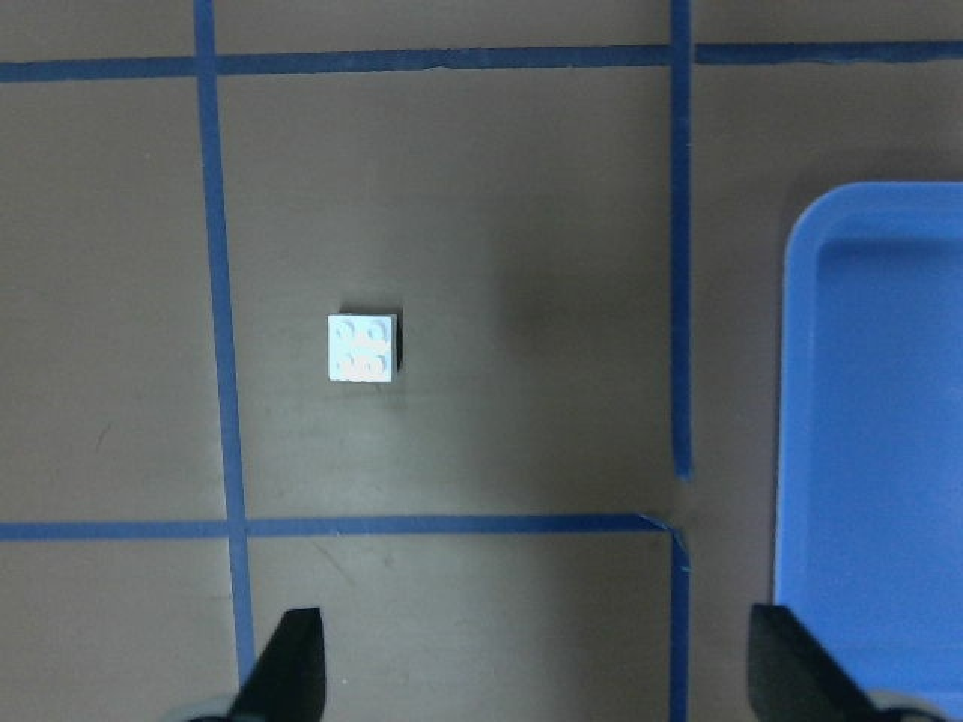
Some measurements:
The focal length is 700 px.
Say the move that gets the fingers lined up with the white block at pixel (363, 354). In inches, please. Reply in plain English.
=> The sideways and vertical offset from the gripper's axis to the white block at pixel (363, 354) is 3.0 inches to the left and 1.6 inches up.
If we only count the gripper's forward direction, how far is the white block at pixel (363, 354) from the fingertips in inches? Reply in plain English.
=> In the gripper's forward direction, the gap from the tips to the white block at pixel (363, 354) measures 7.7 inches.
